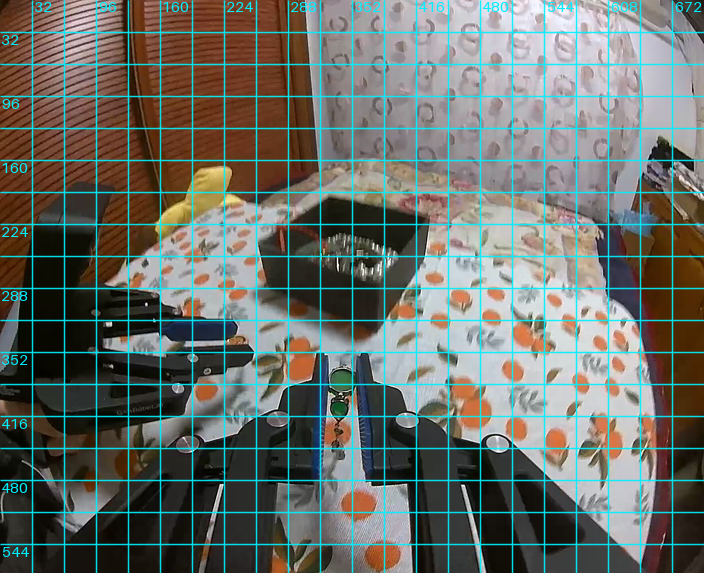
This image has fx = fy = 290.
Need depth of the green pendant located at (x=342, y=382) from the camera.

approx. 110 millimeters

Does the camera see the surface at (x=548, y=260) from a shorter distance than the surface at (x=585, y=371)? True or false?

false

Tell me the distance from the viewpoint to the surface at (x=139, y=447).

approx. 160 millimeters

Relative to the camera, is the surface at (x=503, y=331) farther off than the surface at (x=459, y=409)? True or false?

true

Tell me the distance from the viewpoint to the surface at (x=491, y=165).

approx. 1719 millimeters

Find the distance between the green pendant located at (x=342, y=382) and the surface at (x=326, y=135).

approx. 2390 millimeters

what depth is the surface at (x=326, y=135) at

approx. 2137 millimeters

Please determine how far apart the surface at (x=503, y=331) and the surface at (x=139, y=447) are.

approx. 331 millimeters

